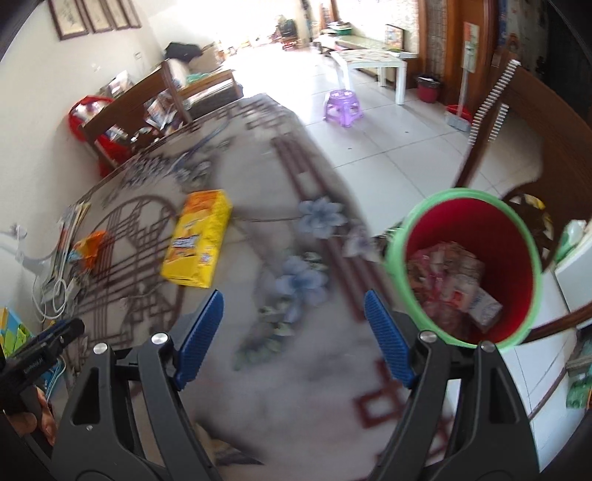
the point at (399, 66) depth (meters): 1.38
camera-to-point at (354, 110) distance (meters): 1.58
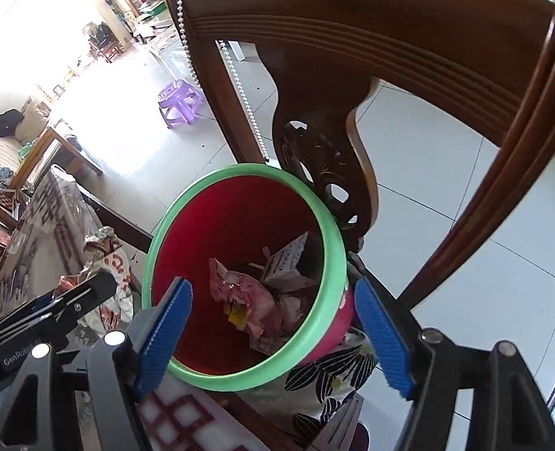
the point at (40, 194) depth (meters): 0.53
camera-to-point at (71, 143) distance (meters): 1.58
